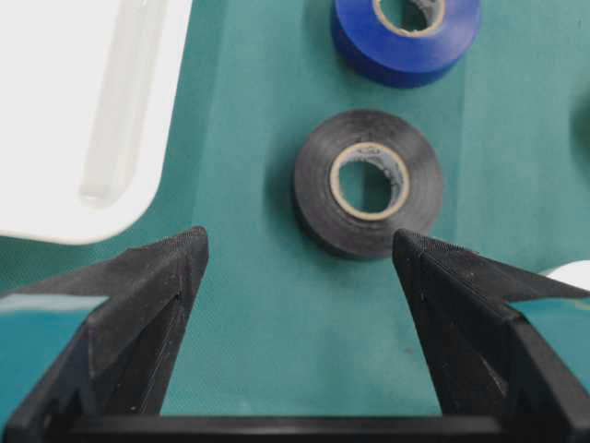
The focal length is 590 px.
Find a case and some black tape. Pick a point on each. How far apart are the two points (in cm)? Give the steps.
Case: at (74, 111), depth ≈ 27.6 cm
Black tape: at (369, 236), depth ≈ 26.4 cm
Difference in the image plane ≈ 14.9 cm
Depth difference = 27.6 - 26.4 = 1.2 cm
Straight-line distance = √(difference in the image plane² + depth difference²) = √(14.9² + 1.2²) = 14.9 cm
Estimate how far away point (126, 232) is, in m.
0.267
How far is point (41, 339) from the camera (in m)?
0.090
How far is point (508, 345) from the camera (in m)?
0.096
